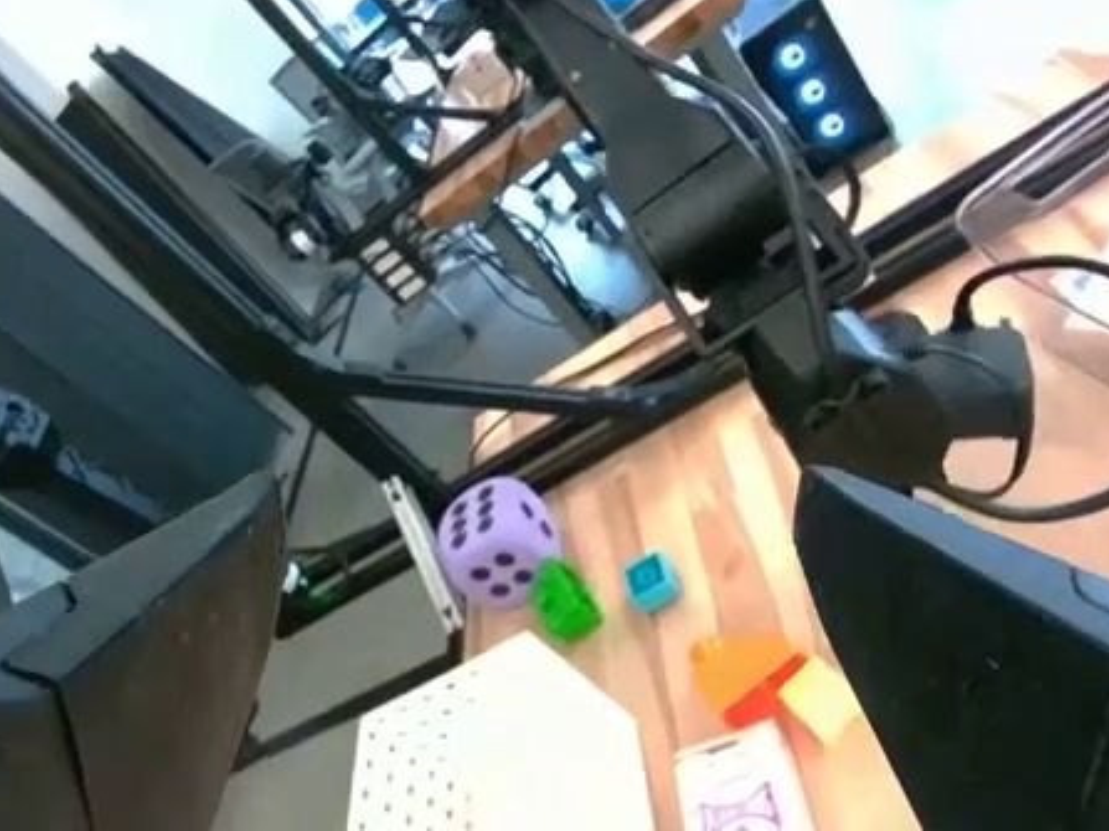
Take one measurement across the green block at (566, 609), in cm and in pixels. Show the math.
True span: about 6.3 cm
Edge pixels: (541, 566), (583, 636)
Span in the image = sqrt((583 - 541)^2 + (636 - 566)^2) = 82 px
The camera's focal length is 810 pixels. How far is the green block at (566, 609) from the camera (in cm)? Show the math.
Distance from the camera = focal length * true span / span in the image = 810 * 6.3 / 82 = 62.2 cm
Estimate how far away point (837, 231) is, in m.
0.343
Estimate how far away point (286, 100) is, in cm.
375.1
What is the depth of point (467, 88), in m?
2.023
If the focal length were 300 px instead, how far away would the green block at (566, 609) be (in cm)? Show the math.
Distance from the camera = focal length * true span / span in the image = 300 * 6.3 / 82 = 23.0 cm
